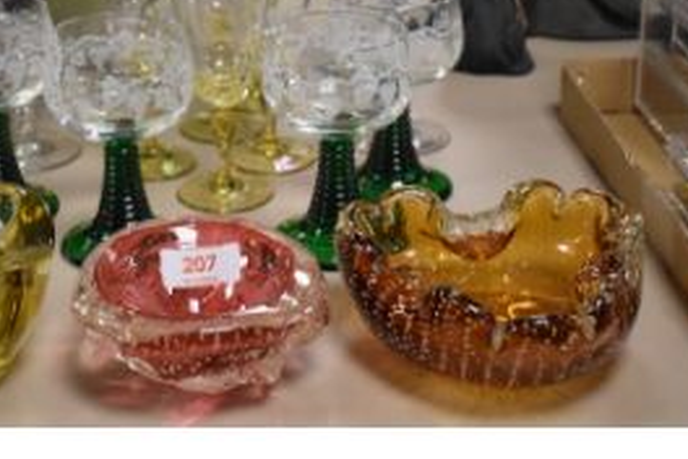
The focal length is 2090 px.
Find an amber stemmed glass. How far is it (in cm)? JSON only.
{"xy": [277, 1], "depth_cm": 127.8}
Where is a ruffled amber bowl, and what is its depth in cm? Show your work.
Location: (496, 282)
Edges: (342, 272), (639, 290)
Size in pixels = √((639 − 342)² + (290 − 272)²) = 298 px
Real size ≈ 15.0 cm
Distance = focal length × real size ÷ size in pixels = 2090 × 15.0 ÷ 298 = 105.2 cm
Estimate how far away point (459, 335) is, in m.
1.00
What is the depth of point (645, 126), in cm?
126.8
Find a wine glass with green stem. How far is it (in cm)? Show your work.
Location: (334, 100)
Edges: (319, 264), (345, 9)
Size in pixels = √((345 − 319)² + (264 − 9)²) = 256 px
Real size ≈ 14.0 cm
Distance = focal length × real size ÷ size in pixels = 2090 × 14.0 ÷ 256 = 114.3 cm
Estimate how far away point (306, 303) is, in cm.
103.0
